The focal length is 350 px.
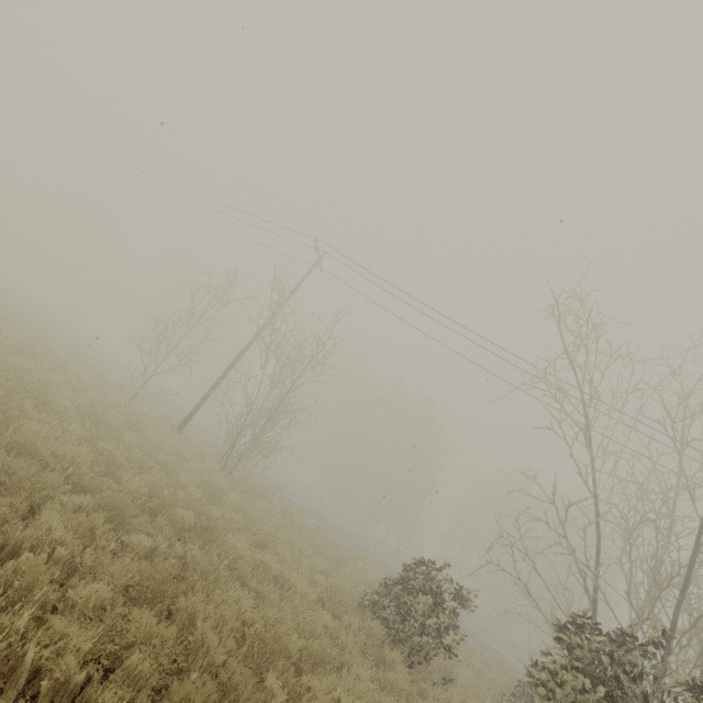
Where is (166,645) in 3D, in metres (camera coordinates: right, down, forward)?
(-2.01, 3.18, 3.81)

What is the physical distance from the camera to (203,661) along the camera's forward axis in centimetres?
407

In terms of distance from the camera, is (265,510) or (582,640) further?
(265,510)

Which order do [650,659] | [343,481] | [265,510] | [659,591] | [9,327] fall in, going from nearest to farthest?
[650,659], [659,591], [265,510], [9,327], [343,481]

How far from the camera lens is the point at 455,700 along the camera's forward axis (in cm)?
751

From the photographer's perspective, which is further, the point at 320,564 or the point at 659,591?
the point at 320,564

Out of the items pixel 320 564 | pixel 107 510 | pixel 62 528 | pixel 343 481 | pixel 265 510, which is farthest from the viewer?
pixel 343 481

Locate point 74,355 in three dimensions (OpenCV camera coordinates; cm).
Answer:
(-1440, 20, 1825)

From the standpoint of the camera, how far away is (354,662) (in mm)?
6520

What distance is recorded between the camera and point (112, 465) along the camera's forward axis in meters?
7.86

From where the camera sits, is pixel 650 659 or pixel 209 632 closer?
pixel 209 632

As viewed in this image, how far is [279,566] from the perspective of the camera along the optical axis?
805cm

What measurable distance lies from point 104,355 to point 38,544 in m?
28.4

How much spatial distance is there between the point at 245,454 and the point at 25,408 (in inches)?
369

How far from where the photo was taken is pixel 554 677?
544 cm

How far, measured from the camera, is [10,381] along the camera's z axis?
8.27 metres

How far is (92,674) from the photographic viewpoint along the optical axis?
3.46 m
